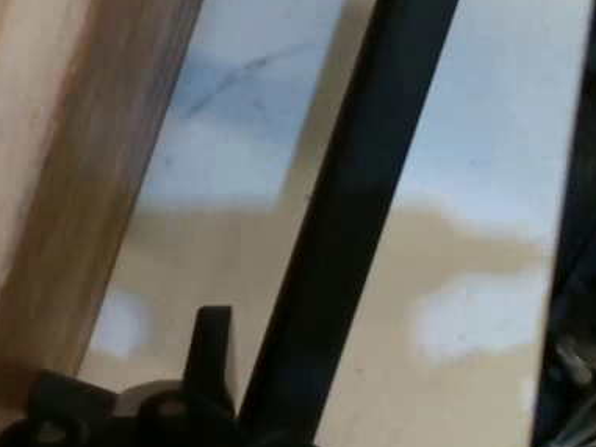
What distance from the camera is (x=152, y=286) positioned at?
9.78 inches

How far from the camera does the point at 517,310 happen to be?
9.82 inches

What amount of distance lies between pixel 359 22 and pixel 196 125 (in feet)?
0.168

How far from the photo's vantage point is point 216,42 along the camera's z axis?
0.816 feet

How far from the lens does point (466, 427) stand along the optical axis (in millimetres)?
249

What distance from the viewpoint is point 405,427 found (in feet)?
0.817

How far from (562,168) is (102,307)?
0.413ft

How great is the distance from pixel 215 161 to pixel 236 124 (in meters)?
0.012

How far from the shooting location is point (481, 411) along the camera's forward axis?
24.9cm

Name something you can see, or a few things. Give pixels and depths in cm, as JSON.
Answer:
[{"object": "handle", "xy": [391, 108], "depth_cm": 15.8}]

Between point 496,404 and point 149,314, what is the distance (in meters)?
0.093

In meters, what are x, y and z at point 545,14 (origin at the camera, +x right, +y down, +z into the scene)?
(0.065, -0.055, 0.250)

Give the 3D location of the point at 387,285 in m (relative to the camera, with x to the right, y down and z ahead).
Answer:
(0.023, 0.016, 0.249)

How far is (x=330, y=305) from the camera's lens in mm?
160

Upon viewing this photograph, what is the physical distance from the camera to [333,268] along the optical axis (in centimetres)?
15.9
